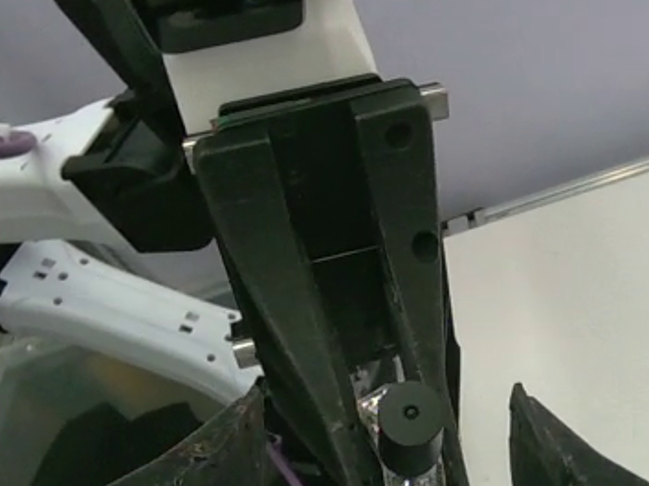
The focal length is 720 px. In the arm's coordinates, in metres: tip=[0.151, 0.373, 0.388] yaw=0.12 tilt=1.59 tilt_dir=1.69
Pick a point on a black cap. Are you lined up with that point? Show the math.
Black cap: at (409, 406)
Spot straight below the gripper: (415, 449)
Offset right in the picture: about -0.001 m
Offset up in the picture: about 0.011 m
Picture right, in the arm's axes = (cos(yaw), sin(yaw)) = (cos(0.12), sin(0.12)) = (0.993, 0.120)
Picture up, in the arm's axes = (-sin(yaw), cos(yaw)) = (-0.120, 0.993)
Move = offset right * picture right + offset up * picture up = -0.001 * (0.993, 0.120) + 0.011 * (-0.120, 0.993) = (-0.002, 0.011) m
New position = tip + move = (0.151, 0.373) + (-0.002, 0.011) = (0.149, 0.384) m
Length of the move = sqrt((-0.002)^2 + 0.011^2) = 0.011 m
Lined up (within 0.02 m)? 0.011 < 0.02, so yes
